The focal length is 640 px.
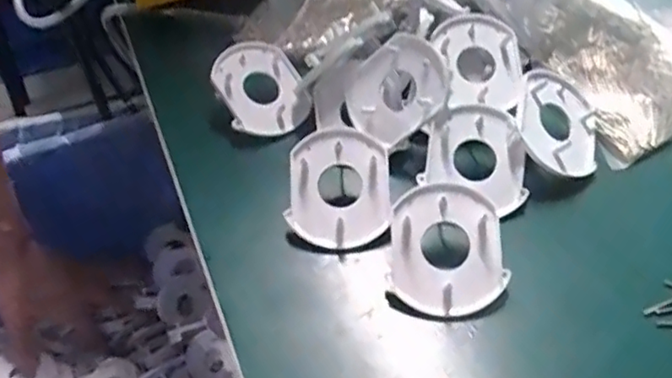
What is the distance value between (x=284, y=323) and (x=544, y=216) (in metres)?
0.165

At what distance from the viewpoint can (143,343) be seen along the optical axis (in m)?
0.781

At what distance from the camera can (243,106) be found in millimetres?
445

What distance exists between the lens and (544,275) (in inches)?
13.46

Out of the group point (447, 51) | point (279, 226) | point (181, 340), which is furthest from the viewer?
point (181, 340)

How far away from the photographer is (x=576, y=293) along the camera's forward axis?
0.338 m

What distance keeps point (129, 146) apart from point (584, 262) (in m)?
0.573

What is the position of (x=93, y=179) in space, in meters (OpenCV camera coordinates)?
(-0.291, -0.012, 0.766)

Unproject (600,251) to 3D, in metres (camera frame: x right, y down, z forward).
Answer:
(0.148, 0.035, 0.357)

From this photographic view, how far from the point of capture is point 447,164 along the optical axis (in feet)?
1.274

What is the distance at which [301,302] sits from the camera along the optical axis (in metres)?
0.345

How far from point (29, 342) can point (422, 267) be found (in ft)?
1.942

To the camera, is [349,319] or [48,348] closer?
[349,319]

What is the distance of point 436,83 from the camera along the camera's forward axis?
39.1cm

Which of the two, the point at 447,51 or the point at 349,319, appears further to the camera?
the point at 447,51

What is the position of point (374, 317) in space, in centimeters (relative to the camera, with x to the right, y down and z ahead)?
(2.0, 6.8, 33.7)

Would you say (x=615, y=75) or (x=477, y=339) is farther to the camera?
(x=615, y=75)

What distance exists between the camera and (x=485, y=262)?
1.111 feet

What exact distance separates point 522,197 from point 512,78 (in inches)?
3.66

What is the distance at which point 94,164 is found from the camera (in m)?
0.751

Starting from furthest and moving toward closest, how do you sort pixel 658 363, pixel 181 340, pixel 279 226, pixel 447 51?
1. pixel 181 340
2. pixel 447 51
3. pixel 279 226
4. pixel 658 363

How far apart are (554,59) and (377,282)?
0.738ft

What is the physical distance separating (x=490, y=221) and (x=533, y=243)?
0.104 ft
